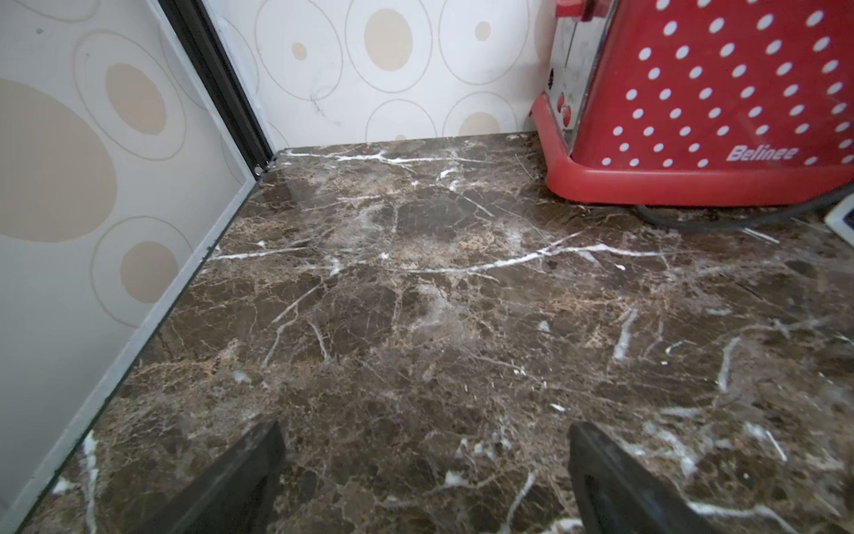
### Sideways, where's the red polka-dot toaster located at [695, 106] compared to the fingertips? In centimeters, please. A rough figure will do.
I'd say 19 cm to the right.

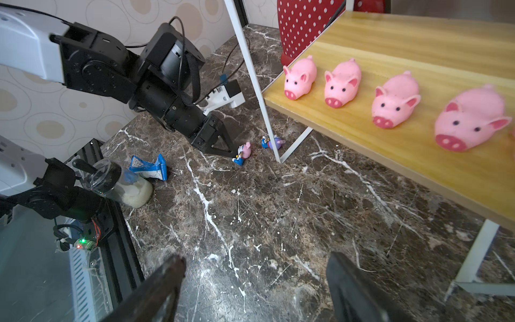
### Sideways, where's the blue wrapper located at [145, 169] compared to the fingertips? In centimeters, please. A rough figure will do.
I'd say 27 cm to the left.

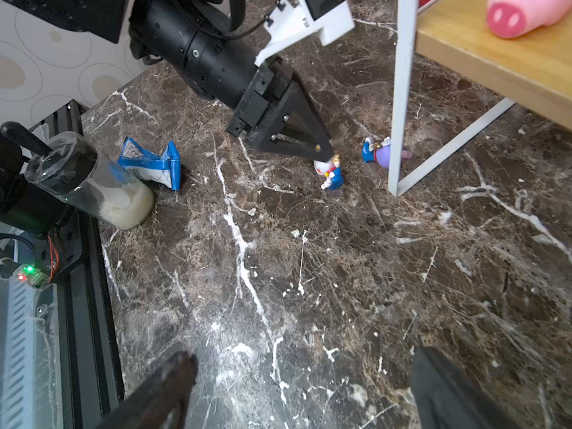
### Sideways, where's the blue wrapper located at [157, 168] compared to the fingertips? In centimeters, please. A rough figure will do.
I'd say 20 cm to the left.

